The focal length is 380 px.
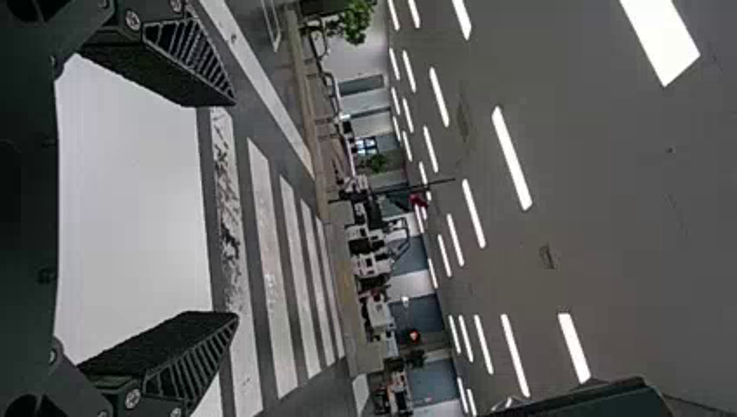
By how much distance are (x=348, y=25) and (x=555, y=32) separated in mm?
6271

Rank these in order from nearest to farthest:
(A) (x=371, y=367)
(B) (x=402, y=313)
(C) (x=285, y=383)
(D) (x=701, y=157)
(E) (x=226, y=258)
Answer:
(D) (x=701, y=157) < (E) (x=226, y=258) < (C) (x=285, y=383) < (A) (x=371, y=367) < (B) (x=402, y=313)

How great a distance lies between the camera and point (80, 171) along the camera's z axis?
410 mm

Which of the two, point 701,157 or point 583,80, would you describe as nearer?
point 701,157

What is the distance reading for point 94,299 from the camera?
38.7 cm

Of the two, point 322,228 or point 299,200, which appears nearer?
point 299,200

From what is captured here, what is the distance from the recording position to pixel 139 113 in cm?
54.3

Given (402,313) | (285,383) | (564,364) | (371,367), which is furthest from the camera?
(402,313)

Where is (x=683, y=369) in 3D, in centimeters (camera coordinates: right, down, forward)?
(193.1, 101.5, 233.8)

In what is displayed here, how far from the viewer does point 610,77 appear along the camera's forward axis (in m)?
2.448

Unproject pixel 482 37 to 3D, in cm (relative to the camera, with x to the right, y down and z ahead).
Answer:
(134.4, -211.5, 468.2)

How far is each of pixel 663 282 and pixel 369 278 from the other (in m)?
8.335

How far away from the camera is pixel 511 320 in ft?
19.302

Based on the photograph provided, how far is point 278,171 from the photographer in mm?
4370

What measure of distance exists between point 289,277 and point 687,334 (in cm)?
319.1

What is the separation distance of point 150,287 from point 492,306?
23.138 ft

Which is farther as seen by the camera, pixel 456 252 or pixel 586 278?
pixel 456 252

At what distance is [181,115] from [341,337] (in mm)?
5936

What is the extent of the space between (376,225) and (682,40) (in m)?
8.813

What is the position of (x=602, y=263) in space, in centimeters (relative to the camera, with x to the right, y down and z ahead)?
(183.3, 45.4, 301.8)

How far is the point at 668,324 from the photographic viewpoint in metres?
2.397

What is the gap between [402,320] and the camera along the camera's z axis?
13.208 meters

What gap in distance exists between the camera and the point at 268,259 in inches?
132.00
